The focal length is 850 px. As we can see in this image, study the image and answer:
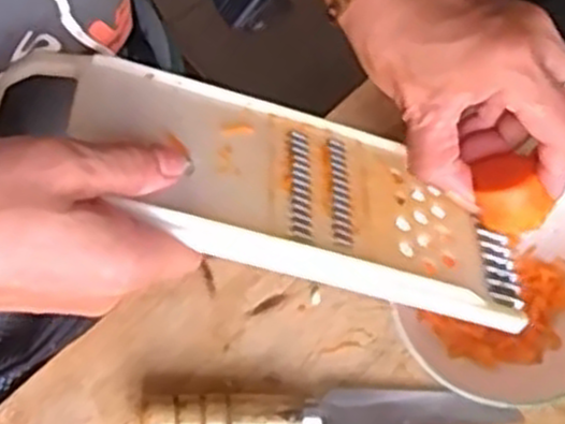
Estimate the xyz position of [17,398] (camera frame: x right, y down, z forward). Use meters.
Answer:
(-0.146, 0.103, 0.470)

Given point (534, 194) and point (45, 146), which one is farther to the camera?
point (534, 194)

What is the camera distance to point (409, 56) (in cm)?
35.5

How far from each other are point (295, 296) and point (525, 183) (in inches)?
6.24

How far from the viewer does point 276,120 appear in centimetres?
38.8

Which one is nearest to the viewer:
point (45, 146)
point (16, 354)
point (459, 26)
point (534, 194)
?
point (45, 146)

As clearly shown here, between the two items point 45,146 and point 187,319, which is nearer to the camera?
point 45,146

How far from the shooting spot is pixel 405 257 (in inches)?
14.39

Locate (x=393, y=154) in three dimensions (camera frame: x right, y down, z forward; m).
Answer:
(0.052, -0.027, 0.404)

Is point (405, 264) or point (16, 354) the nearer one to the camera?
point (405, 264)

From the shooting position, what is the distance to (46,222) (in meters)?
0.28

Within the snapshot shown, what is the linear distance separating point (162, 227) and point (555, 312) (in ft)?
0.84

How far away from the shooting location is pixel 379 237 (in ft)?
1.21

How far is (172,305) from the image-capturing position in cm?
48.5

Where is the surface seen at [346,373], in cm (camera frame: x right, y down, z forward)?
(3.5, 8.9, 48.5)

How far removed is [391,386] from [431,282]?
0.14 meters

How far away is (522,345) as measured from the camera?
18.83 inches

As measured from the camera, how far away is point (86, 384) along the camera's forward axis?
47.4 cm

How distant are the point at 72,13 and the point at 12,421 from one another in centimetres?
24.3

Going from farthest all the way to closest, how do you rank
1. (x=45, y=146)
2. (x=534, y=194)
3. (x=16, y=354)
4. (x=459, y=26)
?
(x=16, y=354) → (x=534, y=194) → (x=459, y=26) → (x=45, y=146)

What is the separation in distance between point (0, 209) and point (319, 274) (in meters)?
0.13

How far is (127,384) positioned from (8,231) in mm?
215

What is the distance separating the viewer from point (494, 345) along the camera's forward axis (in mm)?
478
